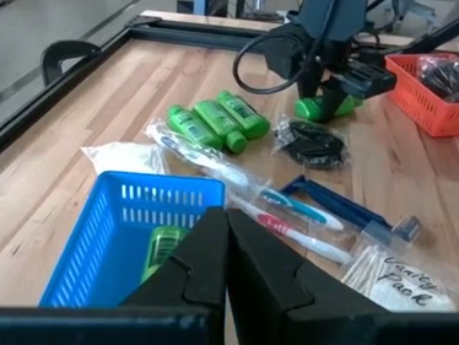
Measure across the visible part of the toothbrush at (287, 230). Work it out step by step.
True span ~ 11.2 cm
Endpoints: (239, 207), (349, 261)
Apparent span = sqrt((349 - 239)**2 + (261 - 207)**2) = 123 px
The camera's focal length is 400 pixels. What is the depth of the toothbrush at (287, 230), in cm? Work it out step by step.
Distance = focal length * true span / apparent span = 400 * 11.2 / 123 = 36.4 cm
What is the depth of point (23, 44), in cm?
333.1
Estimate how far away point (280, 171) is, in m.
0.47
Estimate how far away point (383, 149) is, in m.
0.50
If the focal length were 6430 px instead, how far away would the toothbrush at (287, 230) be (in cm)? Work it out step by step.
Distance = focal length * true span / apparent span = 6430 * 11.2 / 123 = 585.5 cm
